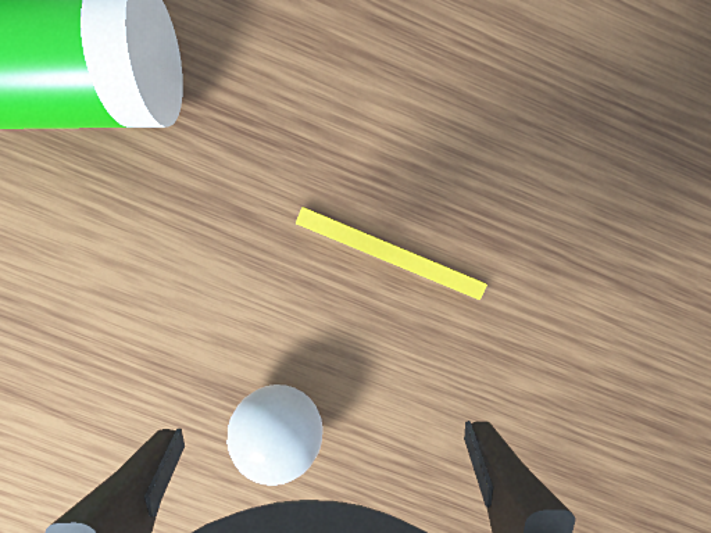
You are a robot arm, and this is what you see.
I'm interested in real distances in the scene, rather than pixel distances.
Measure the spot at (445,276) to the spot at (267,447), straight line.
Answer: 10.8 cm
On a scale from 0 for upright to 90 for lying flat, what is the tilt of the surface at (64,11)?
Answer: 72°
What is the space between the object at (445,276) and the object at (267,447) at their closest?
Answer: 7.1 cm
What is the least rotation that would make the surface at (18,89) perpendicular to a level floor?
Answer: 52°
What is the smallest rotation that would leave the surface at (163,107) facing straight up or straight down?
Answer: 90°
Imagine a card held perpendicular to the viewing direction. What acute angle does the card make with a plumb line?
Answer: 82°
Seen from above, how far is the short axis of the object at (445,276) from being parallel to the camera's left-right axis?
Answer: 65°
